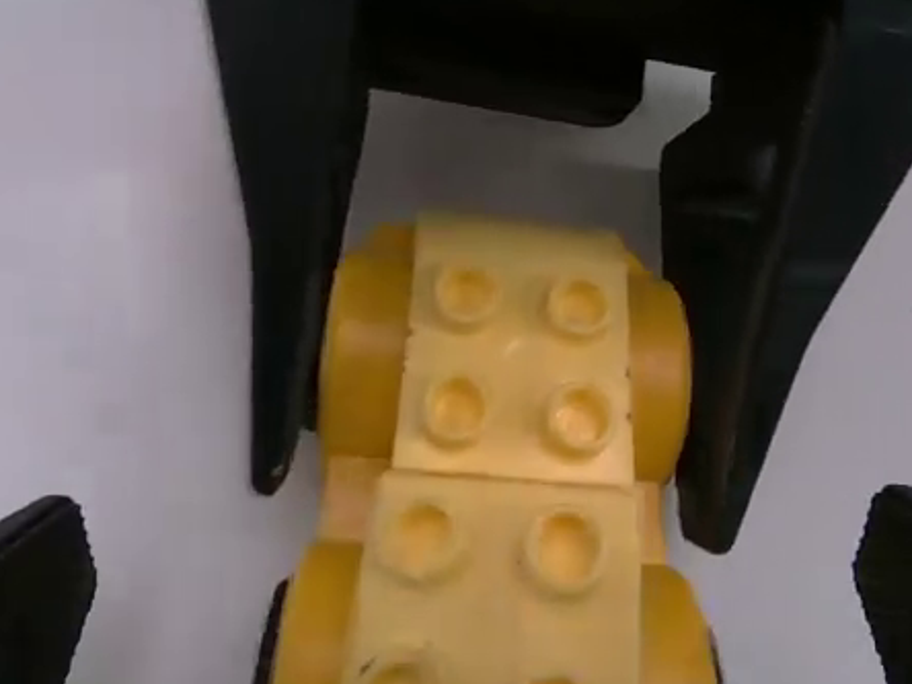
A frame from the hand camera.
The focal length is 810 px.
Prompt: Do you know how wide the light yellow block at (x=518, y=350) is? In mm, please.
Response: 31

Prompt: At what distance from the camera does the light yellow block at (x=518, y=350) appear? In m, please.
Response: 0.11

